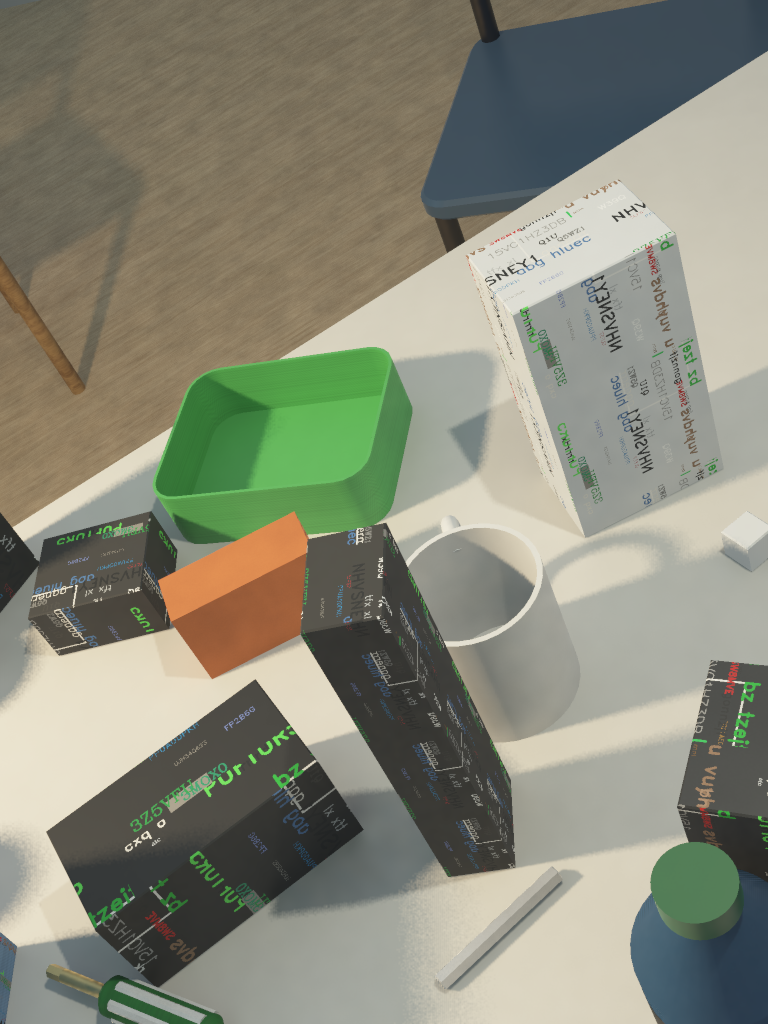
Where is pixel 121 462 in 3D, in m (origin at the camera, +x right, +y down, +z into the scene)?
(-0.195, -0.037, 0.983)

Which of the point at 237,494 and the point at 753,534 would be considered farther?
the point at 237,494

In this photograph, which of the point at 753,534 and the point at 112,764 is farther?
the point at 112,764

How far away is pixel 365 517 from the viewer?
2.781ft

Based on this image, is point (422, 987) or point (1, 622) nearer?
point (422, 987)

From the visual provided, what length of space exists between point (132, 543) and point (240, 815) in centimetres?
25.8

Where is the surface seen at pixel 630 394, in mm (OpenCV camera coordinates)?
(136, -65, 728)

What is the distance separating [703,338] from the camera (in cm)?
87.1

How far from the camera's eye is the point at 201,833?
2.130 feet

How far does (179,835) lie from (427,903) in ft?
0.422

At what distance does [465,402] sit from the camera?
90.5cm

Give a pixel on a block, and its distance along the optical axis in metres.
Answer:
(241, 596), 0.775 metres

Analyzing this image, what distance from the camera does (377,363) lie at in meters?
0.910

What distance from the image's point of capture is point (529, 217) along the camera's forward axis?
102.4cm

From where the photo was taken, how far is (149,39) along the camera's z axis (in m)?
3.486

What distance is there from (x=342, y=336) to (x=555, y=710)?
398 millimetres

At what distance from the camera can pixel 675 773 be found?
667 mm

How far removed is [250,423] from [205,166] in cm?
211.1
